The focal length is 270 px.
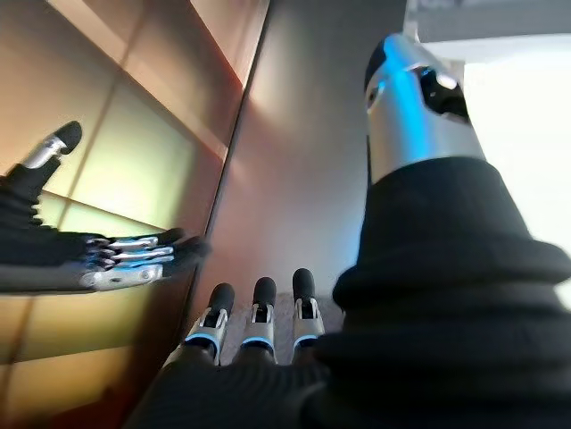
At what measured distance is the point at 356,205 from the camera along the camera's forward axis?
3.707ft

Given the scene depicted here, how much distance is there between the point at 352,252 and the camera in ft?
3.561
